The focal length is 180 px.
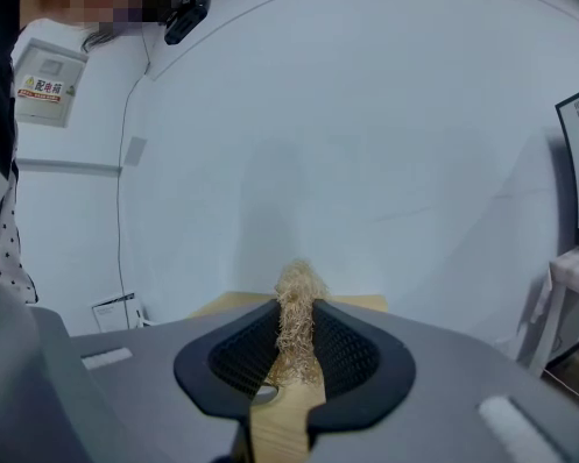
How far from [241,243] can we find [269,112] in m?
0.505

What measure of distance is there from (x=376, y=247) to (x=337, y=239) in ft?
0.404

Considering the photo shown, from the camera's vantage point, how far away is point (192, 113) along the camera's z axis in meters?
0.696

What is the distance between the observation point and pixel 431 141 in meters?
0.390

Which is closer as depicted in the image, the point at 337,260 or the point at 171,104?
the point at 337,260

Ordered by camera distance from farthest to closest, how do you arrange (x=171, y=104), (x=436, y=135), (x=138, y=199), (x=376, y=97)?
(x=138, y=199) > (x=171, y=104) > (x=376, y=97) > (x=436, y=135)

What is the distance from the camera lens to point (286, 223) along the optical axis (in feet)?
1.939

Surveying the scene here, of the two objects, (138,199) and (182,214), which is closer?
(182,214)

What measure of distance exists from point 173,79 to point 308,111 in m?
0.977

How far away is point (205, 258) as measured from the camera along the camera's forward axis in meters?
0.748

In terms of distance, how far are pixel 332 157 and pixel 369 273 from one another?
0.382m

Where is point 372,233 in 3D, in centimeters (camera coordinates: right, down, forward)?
(24.7, 0.8, 49.6)

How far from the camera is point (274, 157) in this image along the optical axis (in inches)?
22.61

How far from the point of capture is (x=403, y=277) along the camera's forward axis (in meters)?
0.477

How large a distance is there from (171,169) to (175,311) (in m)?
0.800

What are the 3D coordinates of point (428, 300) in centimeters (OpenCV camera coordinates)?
(43.3, 23.0, 45.5)

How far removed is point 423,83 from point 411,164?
29.4 centimetres

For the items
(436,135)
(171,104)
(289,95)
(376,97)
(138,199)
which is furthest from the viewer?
(138,199)

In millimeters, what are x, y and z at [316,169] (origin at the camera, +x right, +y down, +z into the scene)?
(84, -197, 530)

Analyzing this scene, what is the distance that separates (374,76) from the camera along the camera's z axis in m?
0.411

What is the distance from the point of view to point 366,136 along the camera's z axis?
0.459 m

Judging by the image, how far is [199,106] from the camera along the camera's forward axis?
676mm

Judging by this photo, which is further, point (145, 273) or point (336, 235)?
point (145, 273)
